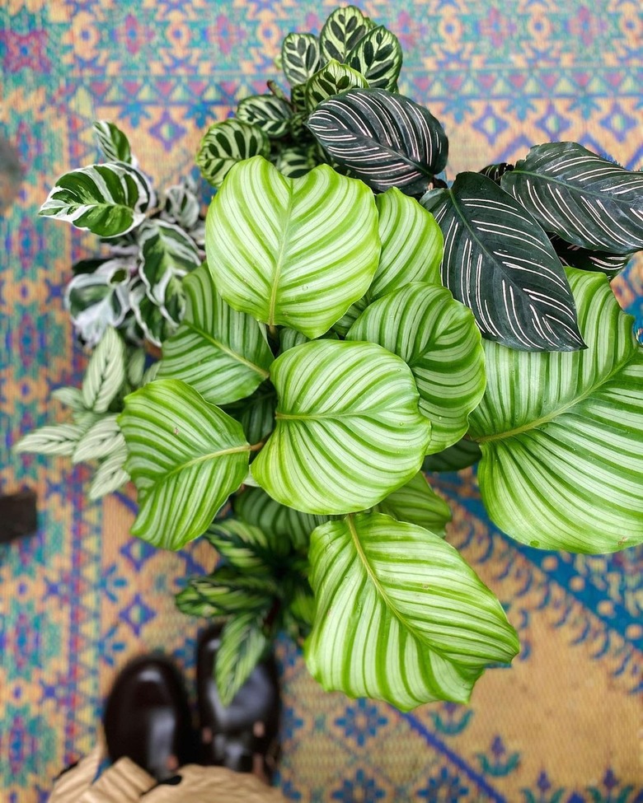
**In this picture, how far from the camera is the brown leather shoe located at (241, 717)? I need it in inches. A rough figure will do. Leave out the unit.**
38

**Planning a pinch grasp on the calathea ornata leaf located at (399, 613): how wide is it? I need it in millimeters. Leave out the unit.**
139

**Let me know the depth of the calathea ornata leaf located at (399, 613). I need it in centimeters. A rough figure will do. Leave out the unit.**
64

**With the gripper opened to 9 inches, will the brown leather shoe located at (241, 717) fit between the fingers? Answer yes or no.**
Yes

